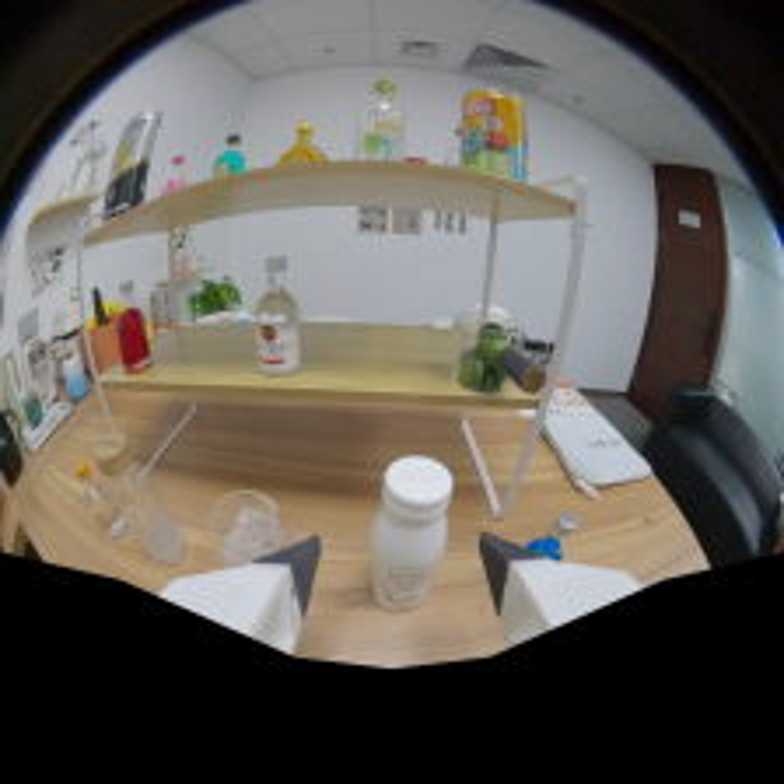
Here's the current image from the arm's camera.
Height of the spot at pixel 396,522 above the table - 5.2 inches.
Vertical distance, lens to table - 10.7 inches.
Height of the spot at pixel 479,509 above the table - 0.0 inches.
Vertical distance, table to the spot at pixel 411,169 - 12.8 inches.
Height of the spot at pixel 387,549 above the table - 4.3 inches.
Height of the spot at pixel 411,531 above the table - 5.1 inches.
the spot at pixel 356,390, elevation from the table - 6.3 inches.
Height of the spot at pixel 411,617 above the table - 0.0 inches.
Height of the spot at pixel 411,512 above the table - 5.7 inches.
